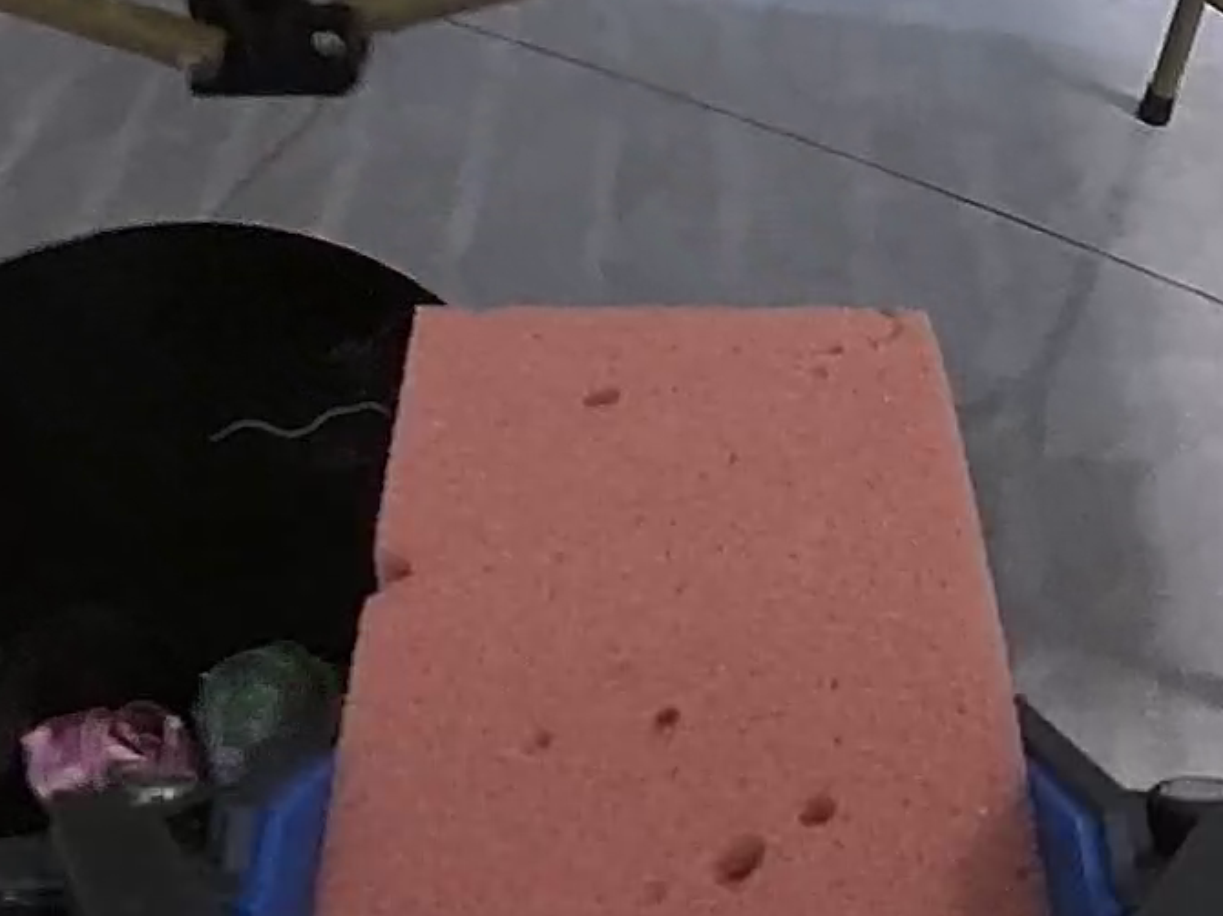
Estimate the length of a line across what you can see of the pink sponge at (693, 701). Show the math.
Real size ≈ 6.4 cm
Edge pixels: (344, 701), (1015, 701)
Size in pixels = 1015 − 344 = 671 px
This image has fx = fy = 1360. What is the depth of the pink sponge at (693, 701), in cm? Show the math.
Distance = focal length × real size / size in pixels = 1360 × 6.4 / 671 = 13.0 cm
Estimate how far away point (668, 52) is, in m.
0.849
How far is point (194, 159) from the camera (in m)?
0.766
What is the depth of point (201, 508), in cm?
44.3
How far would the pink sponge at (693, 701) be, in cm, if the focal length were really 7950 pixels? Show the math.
Distance = focal length × real size / size in pixels = 7950 × 6.4 / 671 = 75.8 cm
